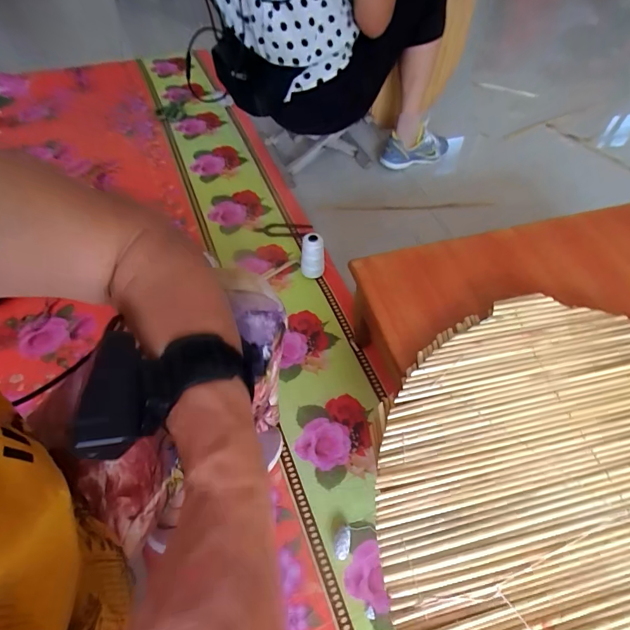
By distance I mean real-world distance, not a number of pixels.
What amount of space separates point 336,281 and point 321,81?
41.8 centimetres

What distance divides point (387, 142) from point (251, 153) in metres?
0.385

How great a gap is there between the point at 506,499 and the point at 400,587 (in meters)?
0.156

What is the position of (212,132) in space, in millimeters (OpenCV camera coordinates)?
(-288, -516, 1153)

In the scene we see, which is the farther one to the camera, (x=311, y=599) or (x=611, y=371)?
(x=311, y=599)

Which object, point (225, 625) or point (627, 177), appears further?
point (627, 177)

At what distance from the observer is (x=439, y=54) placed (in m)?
1.050

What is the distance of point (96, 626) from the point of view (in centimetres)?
28.7

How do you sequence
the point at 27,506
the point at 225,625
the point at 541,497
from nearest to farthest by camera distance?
1. the point at 225,625
2. the point at 27,506
3. the point at 541,497

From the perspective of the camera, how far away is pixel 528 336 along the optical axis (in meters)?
0.537

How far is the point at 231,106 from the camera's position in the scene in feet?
3.851

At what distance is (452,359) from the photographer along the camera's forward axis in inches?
20.69

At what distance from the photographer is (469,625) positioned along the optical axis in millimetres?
358

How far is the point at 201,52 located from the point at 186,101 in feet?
0.614

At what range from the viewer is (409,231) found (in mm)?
1116

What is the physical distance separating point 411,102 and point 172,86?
727mm

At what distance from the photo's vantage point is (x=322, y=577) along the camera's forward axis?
0.572 metres

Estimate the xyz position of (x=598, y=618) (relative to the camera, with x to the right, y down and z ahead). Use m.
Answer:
(0.286, 0.306, 0.347)

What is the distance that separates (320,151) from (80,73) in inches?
30.55

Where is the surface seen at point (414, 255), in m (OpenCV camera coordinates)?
(0.176, -0.100, 0.660)

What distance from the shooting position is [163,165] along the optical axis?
1137 millimetres

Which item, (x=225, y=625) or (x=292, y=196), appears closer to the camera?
(x=225, y=625)

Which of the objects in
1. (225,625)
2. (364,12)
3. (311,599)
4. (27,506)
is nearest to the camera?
(225,625)
